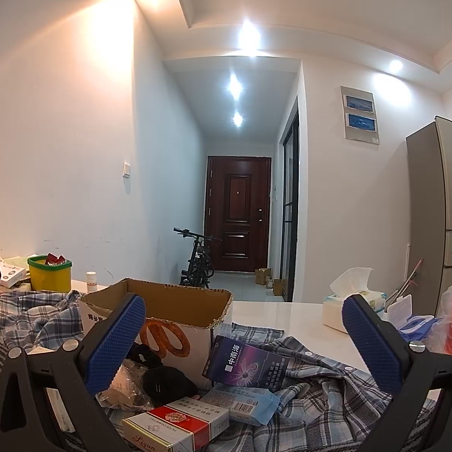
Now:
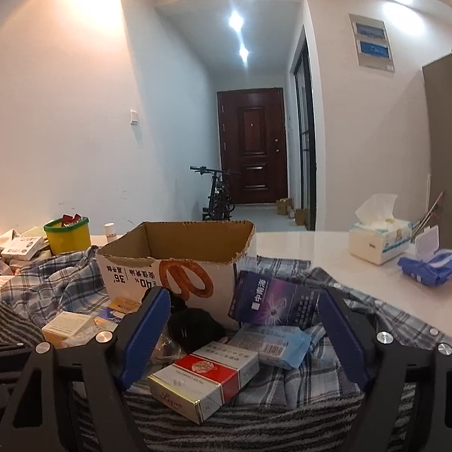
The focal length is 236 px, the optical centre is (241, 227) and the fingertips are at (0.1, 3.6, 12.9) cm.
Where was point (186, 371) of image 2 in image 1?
[160, 419]
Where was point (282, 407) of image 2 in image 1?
out of view
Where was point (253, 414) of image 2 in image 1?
out of view
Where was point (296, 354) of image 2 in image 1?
[265, 413]
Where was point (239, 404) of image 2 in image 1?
out of view
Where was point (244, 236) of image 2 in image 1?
[221, 304]
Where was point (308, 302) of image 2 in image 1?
[278, 368]
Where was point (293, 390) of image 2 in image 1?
[261, 444]
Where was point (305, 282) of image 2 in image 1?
[277, 350]
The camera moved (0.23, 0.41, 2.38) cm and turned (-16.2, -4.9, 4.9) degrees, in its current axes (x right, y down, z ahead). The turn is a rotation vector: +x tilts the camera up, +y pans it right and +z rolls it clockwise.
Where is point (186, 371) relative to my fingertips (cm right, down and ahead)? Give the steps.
Same point in image 1: (160, 419)
Lens distortion: too large to triangulate
Estimated depth ≈ 16.3 cm
Right of the camera ≈ -4.5 cm
Down from the camera ≈ 11.8 cm
From the fingertips = (right, down, depth) − fingertips = (-4.5, 11.8, 16.3) − (0.1, 3.6, 12.9) = (-4.6, 8.2, 3.4) cm
Between the fingers? no
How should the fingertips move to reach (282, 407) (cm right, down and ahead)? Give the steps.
Same point in image 1: out of view, so can't triangulate
Estimated depth ≈ 14.3 cm
Right of the camera ≈ 3.2 cm
Down from the camera ≈ 14.2 cm
From the fingertips = (right, down, depth) − fingertips = (3.2, 14.2, 14.3) − (0.1, 3.6, 12.9) = (3.1, 10.6, 1.4) cm
Between the fingers? no
